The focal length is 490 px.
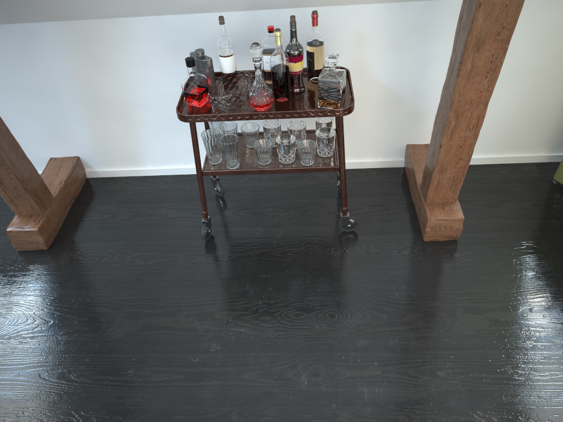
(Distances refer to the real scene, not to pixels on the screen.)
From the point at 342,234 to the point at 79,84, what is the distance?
5.24 feet

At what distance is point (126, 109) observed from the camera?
8.80 ft

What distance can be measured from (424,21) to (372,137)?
673 millimetres

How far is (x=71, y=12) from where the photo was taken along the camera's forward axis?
7.51 ft

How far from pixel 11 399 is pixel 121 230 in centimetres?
97

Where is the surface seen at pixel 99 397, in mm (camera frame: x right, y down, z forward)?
(-717, 734, 1917)

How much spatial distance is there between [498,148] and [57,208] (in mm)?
2481

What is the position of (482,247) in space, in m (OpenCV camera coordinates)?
(0.98, 0.18, 2.37)

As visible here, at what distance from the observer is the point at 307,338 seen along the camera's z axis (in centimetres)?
206

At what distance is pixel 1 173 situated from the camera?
2.29 meters

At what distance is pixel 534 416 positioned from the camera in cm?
175

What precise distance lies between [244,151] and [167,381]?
1105mm

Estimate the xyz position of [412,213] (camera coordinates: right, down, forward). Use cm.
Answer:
(69, 1, 258)

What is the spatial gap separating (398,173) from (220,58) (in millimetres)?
1255

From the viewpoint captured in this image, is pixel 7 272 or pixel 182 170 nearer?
pixel 7 272

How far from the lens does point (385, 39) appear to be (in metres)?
2.37

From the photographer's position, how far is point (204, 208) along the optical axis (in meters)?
2.42

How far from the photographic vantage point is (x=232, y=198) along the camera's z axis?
2.76 m

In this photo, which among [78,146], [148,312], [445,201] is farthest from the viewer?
[78,146]

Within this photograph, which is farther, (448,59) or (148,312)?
(448,59)

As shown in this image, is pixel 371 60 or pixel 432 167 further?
pixel 371 60

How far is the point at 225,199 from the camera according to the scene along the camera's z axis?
276 centimetres

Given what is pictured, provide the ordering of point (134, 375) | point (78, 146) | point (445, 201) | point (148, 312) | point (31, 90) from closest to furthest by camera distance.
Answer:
point (134, 375), point (148, 312), point (445, 201), point (31, 90), point (78, 146)
